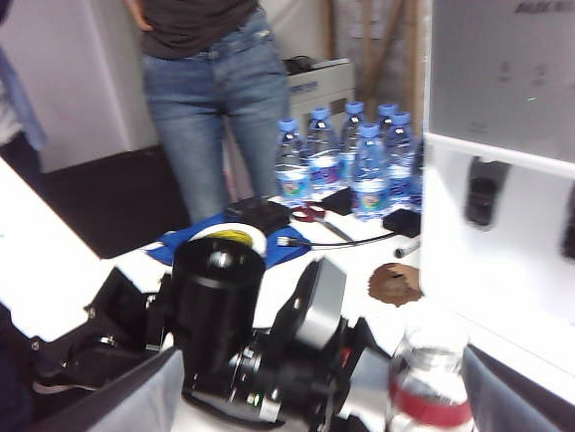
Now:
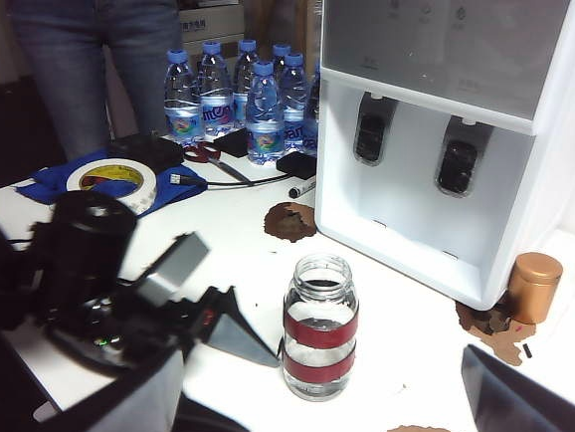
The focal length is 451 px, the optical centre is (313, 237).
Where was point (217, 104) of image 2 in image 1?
[324, 164]
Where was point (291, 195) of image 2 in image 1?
[396, 255]
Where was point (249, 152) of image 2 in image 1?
[354, 211]
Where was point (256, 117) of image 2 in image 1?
[361, 178]
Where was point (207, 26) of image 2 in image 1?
[318, 86]
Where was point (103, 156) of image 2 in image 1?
[220, 220]
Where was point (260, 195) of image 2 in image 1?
[364, 255]
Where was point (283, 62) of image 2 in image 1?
[389, 120]
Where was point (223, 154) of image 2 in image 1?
[329, 213]
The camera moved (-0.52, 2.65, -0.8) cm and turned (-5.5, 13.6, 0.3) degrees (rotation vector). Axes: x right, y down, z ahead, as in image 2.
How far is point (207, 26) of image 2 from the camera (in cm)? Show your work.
Same point in image 1: (318, 86)
Lens distortion: small
With the camera's turn undone = (318, 86) rotated by (5.5, -13.6, -0.3) degrees = (206, 31)
Disparity in y = 31 - 26 = 5 px, too small to triangulate
Depth by eye ≈ 203.8 cm
